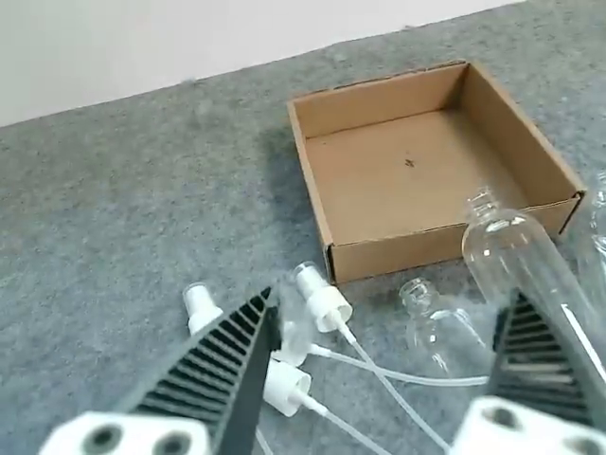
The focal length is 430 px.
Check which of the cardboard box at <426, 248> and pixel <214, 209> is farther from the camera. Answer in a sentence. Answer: I think pixel <214, 209>.
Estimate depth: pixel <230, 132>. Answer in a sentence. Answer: I'd estimate 38.4 centimetres.
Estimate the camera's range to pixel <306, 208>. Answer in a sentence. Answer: I'd estimate 31.4 centimetres.
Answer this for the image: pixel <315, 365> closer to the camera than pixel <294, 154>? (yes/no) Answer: yes
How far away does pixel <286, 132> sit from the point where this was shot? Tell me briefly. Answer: Approximately 37.4 centimetres.
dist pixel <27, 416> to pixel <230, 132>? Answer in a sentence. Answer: I get 25.6 centimetres.
